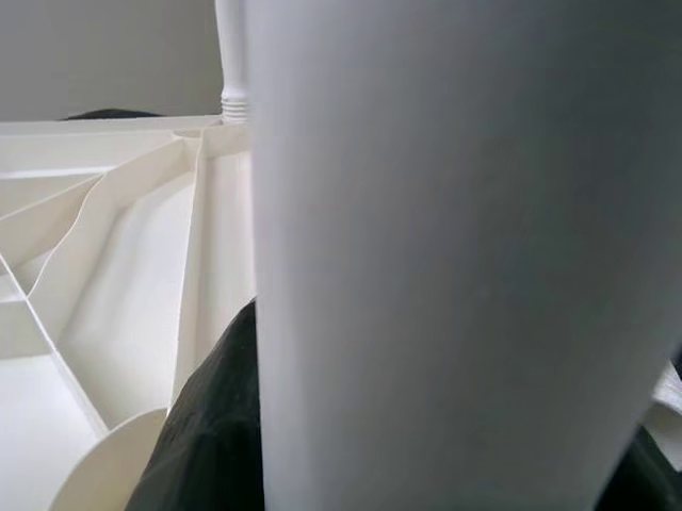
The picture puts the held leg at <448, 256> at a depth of 5.6 centimeters.
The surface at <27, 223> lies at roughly 32.1 centimeters from the camera.
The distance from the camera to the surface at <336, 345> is 6.0 centimeters.
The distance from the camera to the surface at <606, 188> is 5.2 centimeters.
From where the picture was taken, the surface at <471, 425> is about 6.0 centimeters away.
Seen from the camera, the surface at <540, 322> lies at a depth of 5.6 centimeters.
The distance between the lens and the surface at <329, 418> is 6.2 centimeters.
